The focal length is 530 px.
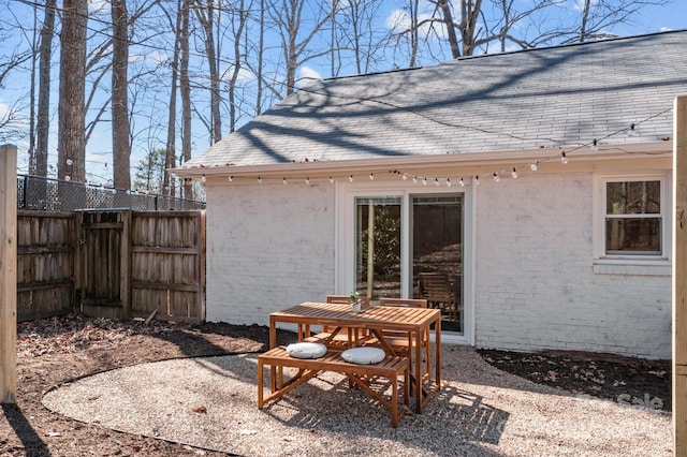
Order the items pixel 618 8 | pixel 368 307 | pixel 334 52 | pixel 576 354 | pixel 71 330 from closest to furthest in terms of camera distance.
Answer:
1. pixel 368 307
2. pixel 576 354
3. pixel 71 330
4. pixel 618 8
5. pixel 334 52

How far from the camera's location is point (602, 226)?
630cm

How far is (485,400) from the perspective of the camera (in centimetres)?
473

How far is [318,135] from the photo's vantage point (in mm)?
8289

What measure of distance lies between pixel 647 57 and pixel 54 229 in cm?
1012

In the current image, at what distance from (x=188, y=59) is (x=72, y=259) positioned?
10.5m

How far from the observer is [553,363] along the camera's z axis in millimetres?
5996

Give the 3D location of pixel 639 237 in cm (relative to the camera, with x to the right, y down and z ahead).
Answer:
(350, 11, 623)

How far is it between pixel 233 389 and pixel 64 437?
1537 millimetres

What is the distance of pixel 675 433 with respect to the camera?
2547mm

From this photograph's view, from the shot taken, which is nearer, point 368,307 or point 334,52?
point 368,307

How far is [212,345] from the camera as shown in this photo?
22.5ft

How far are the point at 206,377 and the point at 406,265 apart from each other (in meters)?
3.02

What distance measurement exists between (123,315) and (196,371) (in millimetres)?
3536

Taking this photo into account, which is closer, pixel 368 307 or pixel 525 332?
pixel 368 307

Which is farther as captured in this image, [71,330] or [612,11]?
[612,11]

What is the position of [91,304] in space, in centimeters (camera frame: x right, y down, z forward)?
(-425, 128, 889)

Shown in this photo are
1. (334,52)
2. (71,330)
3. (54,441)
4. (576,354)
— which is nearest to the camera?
(54,441)

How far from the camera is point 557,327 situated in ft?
21.1

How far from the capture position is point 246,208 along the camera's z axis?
8.02 meters

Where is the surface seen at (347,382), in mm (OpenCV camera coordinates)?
(37, 1530, 5227)

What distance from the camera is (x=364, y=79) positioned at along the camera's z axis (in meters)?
10.8

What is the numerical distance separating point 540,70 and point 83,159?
351 inches
